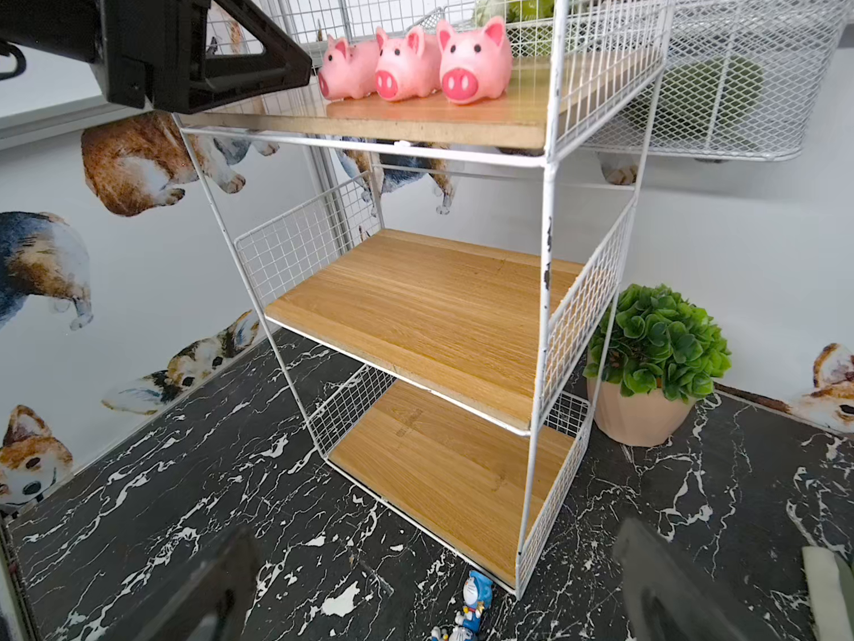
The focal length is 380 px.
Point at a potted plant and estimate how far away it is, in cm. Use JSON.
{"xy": [668, 353], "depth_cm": 38.2}
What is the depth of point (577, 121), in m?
0.162
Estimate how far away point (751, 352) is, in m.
0.509
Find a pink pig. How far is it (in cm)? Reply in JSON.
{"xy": [475, 70], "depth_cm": 17.2}
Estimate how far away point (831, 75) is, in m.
0.351
